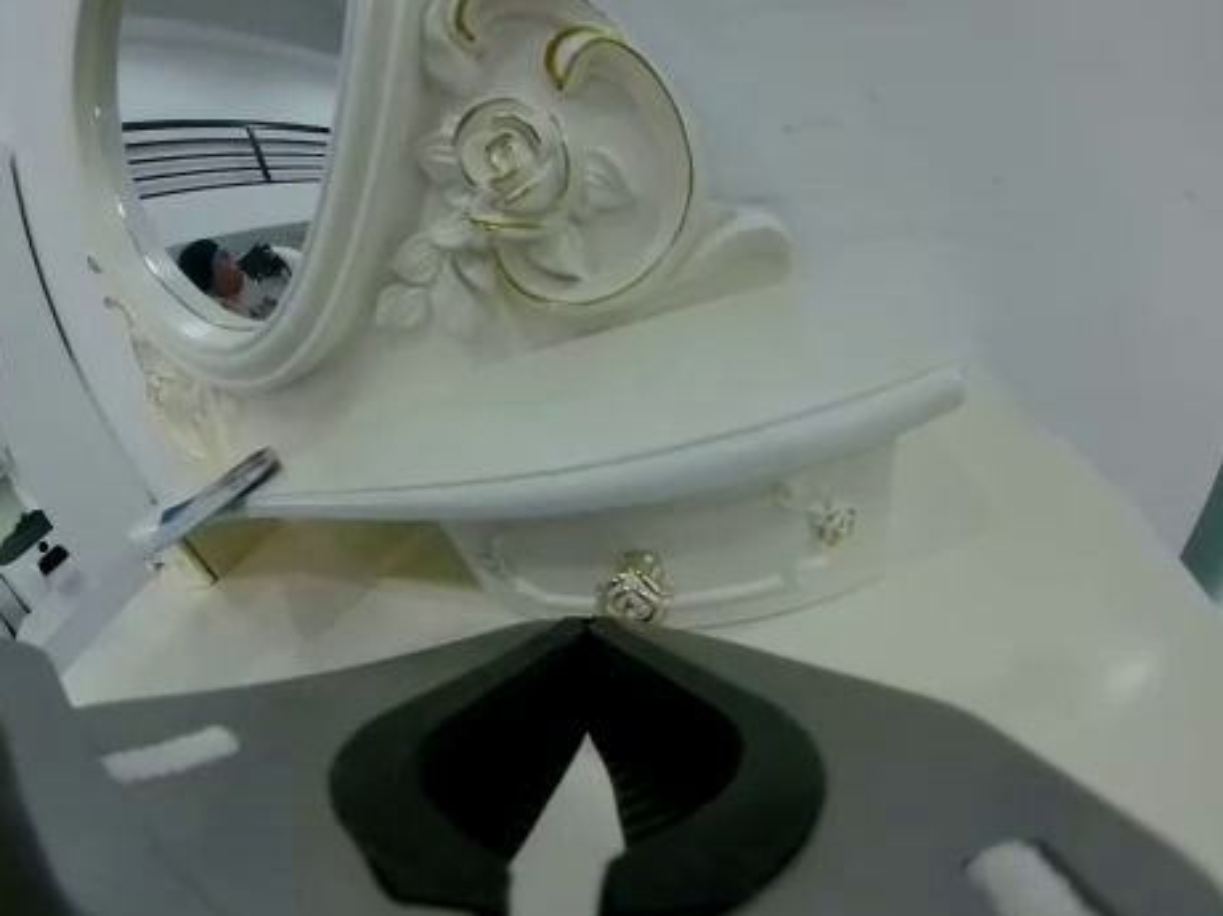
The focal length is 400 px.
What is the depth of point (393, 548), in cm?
26.2
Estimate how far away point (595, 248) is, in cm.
19.2
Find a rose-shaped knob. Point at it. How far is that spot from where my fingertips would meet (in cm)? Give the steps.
Where the fingertips would meet: pixel (566, 608), depth ≈ 10.7 cm
Rose-shaped knob: pixel (638, 593), depth ≈ 13.1 cm
Ahead = object depth - fingertip depth = 13.1 - 10.7 = 2.4 cm
Right of the fingertips ≈ 2.3 cm
Down from the fingertips ≈ 0.7 cm
Straight-line distance = sqrt(ahead^2 + right^2 + down^2) = sqrt(2.4^2 + 2.3^2 + 0.7^2) = 3.4 cm
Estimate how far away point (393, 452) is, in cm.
16.6
